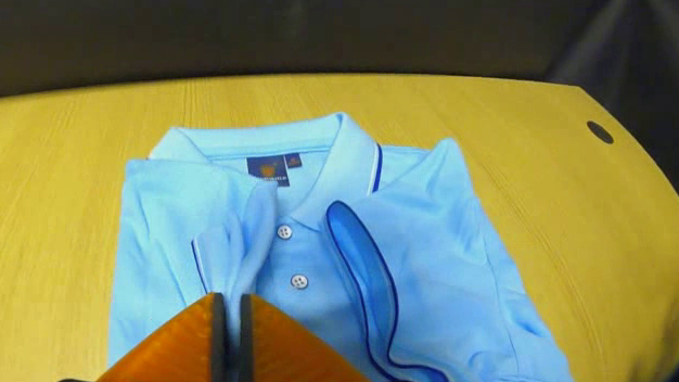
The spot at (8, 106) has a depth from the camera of 218 millimeters.
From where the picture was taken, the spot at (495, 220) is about 247 millimeters away.
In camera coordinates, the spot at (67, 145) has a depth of 208 millimeters.
